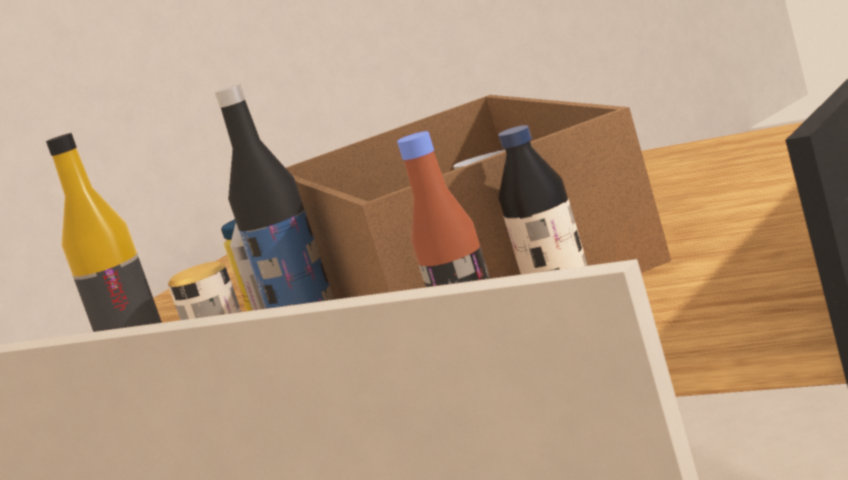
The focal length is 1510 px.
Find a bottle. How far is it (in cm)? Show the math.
Location: (99, 249)
Edge pixels: (62, 246), (126, 223)
Size in pixels = √((126 − 62)² + (246 − 223)²) = 68 px
Real size ≈ 7.4 cm
Depth = focal length × real size ÷ size in pixels = 1510 × 7.4 ÷ 68 = 164.3 cm
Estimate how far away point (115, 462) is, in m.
1.126
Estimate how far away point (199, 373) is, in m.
1.051
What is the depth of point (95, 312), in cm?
168.5
